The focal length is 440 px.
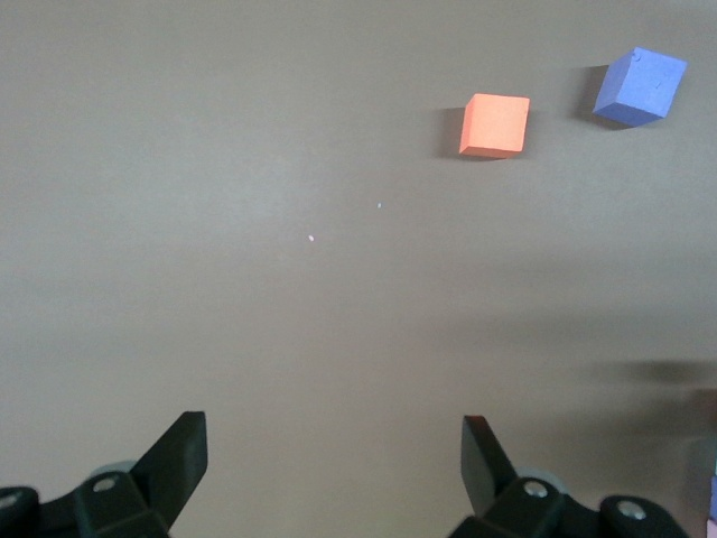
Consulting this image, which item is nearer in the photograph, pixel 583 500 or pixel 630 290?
pixel 630 290

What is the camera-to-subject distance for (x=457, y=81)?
0.545 m

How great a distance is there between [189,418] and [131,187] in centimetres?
53.3

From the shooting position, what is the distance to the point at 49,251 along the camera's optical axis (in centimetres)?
59.8

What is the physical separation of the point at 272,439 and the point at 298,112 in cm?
45.1

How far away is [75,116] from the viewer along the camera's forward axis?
0.573 metres

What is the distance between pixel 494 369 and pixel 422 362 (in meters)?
0.098

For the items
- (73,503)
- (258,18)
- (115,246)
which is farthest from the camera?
(115,246)

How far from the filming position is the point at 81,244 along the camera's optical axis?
1.951 ft

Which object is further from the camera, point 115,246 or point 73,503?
point 115,246

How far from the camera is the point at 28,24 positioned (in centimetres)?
56.1

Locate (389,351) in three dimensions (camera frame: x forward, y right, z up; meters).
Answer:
(0.594, 0.037, -0.106)

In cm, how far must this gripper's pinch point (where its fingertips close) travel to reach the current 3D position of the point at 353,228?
42.9

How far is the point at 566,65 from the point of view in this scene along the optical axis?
537 mm

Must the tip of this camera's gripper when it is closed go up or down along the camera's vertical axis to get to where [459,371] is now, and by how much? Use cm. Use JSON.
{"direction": "down", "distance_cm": 7.1}

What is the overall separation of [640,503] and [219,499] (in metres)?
0.663

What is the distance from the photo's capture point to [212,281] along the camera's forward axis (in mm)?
593

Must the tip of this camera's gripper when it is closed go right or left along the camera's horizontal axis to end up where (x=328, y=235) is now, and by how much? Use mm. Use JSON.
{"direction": "left", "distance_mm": 34}

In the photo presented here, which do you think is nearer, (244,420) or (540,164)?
(540,164)

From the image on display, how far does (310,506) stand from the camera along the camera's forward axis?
628 mm

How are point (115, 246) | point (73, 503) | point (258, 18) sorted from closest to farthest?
point (73, 503) → point (258, 18) → point (115, 246)

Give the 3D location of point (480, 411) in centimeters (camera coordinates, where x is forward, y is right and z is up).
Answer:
(59.9, 16.3, -19.1)

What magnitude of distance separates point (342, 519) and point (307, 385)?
20.9 cm

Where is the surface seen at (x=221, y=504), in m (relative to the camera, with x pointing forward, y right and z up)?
(0.634, -0.207, -0.340)

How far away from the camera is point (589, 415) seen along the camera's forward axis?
592mm

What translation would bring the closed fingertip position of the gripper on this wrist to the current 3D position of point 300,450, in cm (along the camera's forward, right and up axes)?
(45.4, -7.7, -18.9)

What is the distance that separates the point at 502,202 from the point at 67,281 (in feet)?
1.982
